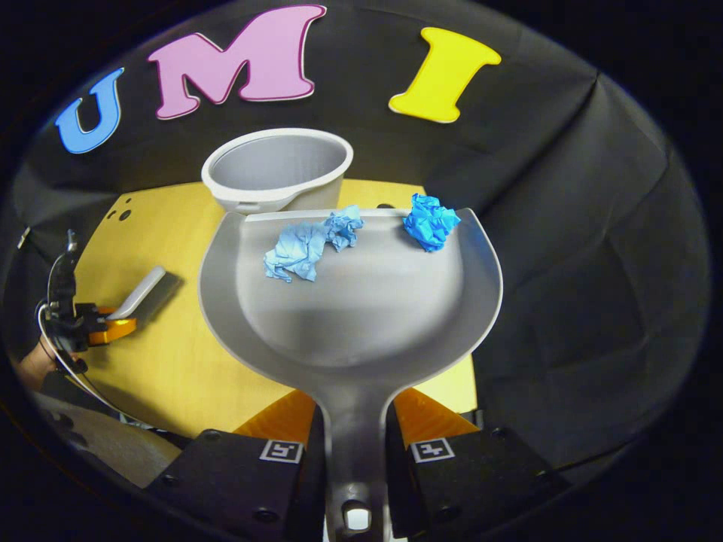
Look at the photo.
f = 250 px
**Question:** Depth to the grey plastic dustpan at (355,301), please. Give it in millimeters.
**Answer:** 170

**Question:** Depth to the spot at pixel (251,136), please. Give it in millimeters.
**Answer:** 337

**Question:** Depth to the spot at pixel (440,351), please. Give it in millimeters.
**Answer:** 136

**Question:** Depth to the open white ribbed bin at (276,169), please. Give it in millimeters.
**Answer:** 414

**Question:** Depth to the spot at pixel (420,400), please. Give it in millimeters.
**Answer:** 107

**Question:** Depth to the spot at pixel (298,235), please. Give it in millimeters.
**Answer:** 177

